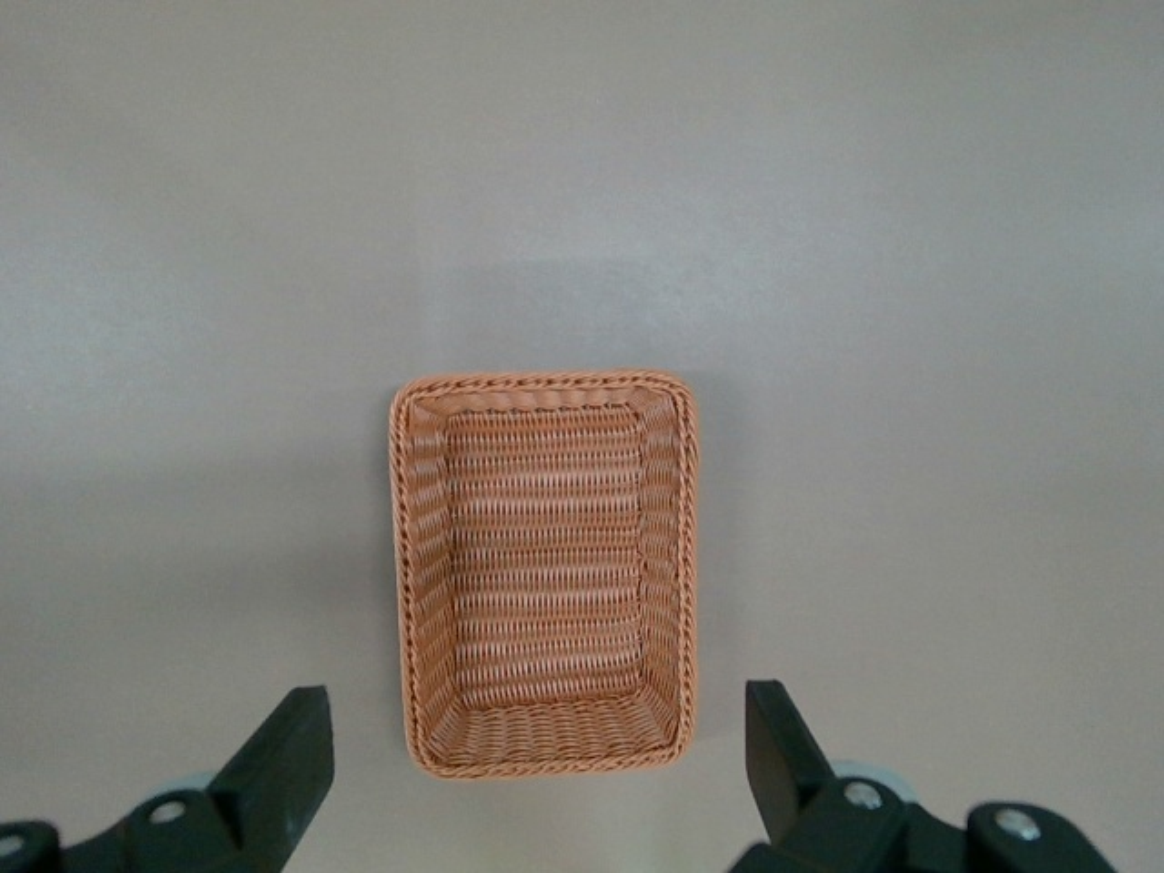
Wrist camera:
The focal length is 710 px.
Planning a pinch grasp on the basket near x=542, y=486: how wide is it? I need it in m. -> 0.238 meters
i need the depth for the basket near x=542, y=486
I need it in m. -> 0.614 meters
